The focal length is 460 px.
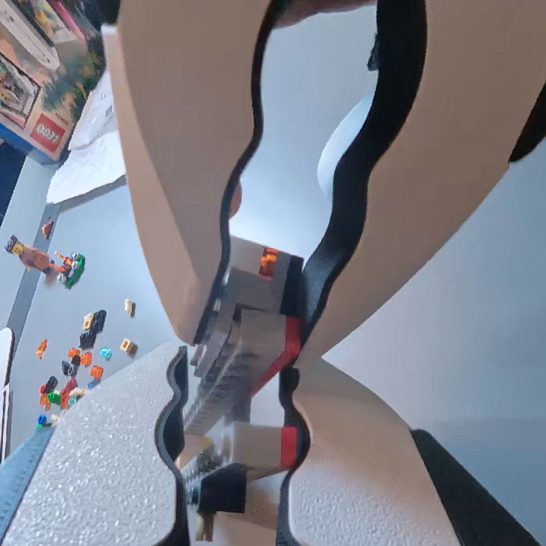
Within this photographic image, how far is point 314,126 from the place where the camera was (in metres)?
0.288

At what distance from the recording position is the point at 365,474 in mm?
79

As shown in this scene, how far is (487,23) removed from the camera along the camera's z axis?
0.085 metres

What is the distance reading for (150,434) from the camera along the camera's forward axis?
0.085m

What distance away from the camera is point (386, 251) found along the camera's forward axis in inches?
3.63

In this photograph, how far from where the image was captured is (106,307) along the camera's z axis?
34.4 centimetres

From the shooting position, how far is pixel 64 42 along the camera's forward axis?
22.68 inches

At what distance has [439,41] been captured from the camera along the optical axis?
8.4 cm

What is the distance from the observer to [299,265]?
10.8 centimetres
